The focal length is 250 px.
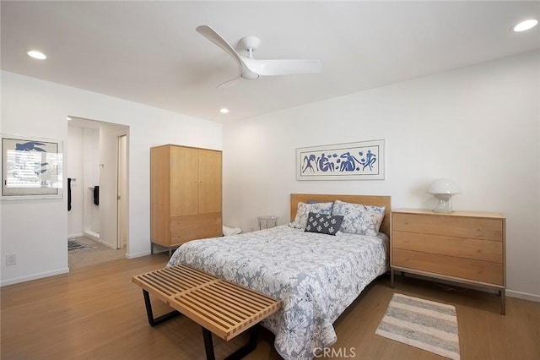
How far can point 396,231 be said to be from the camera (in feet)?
9.39

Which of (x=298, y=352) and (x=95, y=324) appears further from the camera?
(x=95, y=324)

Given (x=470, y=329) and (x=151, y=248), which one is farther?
(x=151, y=248)

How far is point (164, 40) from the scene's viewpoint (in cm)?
230

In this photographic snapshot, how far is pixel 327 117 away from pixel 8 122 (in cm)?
408

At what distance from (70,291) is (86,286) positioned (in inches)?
6.2

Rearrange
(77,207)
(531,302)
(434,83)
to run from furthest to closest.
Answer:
(77,207)
(434,83)
(531,302)

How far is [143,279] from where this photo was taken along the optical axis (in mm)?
2123

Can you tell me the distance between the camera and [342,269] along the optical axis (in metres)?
2.13

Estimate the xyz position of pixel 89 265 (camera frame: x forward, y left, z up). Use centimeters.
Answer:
(367, 262, -124)

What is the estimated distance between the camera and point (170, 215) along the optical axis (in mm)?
3936

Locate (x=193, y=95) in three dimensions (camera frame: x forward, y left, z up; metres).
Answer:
(3.71, 1.12, 1.24)

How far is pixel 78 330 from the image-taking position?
208 centimetres

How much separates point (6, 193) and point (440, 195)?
4946mm

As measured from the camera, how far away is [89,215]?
19.0 ft

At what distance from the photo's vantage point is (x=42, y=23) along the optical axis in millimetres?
2066

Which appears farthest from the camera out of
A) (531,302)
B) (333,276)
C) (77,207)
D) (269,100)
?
(77,207)

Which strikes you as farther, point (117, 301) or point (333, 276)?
point (117, 301)

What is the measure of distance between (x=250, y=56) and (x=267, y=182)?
2.62m

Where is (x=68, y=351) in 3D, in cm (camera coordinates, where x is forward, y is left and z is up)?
(181, 143, -122)

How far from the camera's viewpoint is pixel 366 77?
314cm

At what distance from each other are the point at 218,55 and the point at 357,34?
1.33 m

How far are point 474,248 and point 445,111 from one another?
1557 mm
